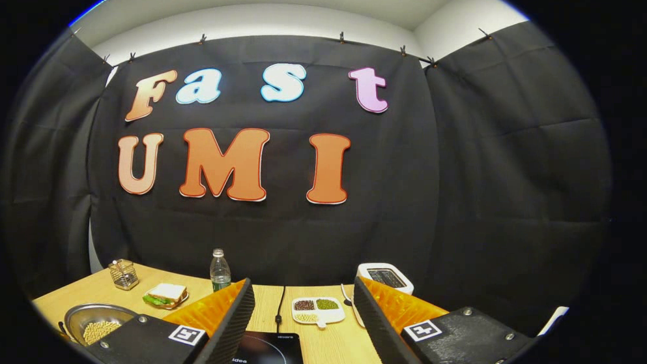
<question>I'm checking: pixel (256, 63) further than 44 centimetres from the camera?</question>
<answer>yes</answer>
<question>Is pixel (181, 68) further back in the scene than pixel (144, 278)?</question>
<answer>yes</answer>
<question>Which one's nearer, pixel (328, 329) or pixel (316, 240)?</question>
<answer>pixel (328, 329)</answer>
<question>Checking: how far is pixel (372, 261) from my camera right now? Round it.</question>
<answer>about 85 centimetres</answer>
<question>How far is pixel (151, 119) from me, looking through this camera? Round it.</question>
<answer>about 67 centimetres</answer>
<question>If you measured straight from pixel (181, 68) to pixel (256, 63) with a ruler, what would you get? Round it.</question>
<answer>about 39 centimetres</answer>
